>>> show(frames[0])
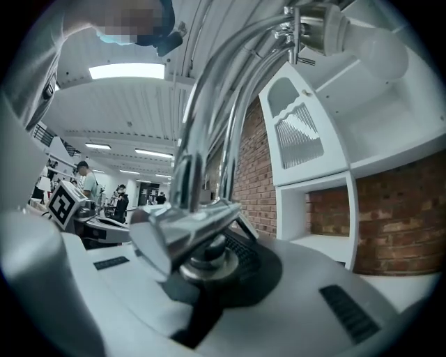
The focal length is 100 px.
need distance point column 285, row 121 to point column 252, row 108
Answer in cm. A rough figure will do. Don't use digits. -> one hundred nine centimetres
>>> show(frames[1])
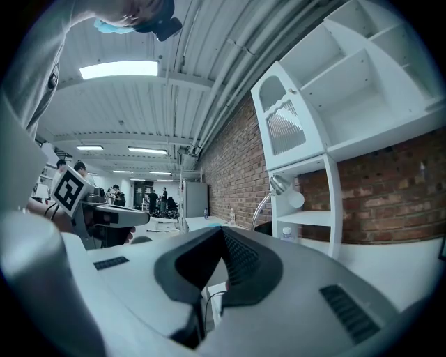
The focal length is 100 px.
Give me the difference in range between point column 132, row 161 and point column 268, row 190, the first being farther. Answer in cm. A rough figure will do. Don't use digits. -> two hundred forty-five centimetres
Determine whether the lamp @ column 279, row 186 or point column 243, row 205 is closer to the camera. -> the lamp @ column 279, row 186
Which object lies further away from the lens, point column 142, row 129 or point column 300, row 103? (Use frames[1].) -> point column 142, row 129
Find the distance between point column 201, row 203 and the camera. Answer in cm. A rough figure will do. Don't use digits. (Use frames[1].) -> two hundred twenty-nine centimetres
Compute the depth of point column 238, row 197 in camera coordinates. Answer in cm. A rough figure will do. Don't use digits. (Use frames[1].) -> one hundred thirty-five centimetres
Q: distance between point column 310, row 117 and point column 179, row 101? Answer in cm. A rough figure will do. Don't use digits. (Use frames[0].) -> two hundred eleven centimetres
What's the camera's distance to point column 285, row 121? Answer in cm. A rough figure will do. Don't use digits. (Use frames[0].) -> forty-one centimetres
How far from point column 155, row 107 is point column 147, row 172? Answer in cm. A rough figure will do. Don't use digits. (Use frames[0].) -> two hundred seventy-nine centimetres
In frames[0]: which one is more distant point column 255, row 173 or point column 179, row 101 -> point column 179, row 101
